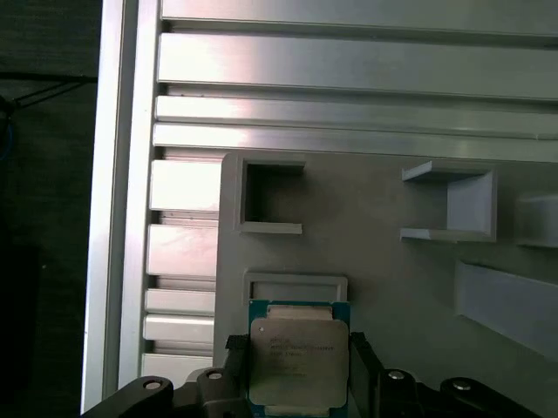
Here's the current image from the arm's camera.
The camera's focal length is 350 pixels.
Euclidean point 343,188–the cpu at 295,362: 102 millimetres
distance from camera to point 473,143: 212 millimetres
point 292,284/the cpu at 295,362 farther from lens: point 292,284
distance from point 57,13 to point 124,177: 1242 millimetres
depth order point 124,177 vs point 57,13 - farther: point 57,13
point 481,344 z distance from camera: 203 millimetres
depth of point 266,304: 164 millimetres
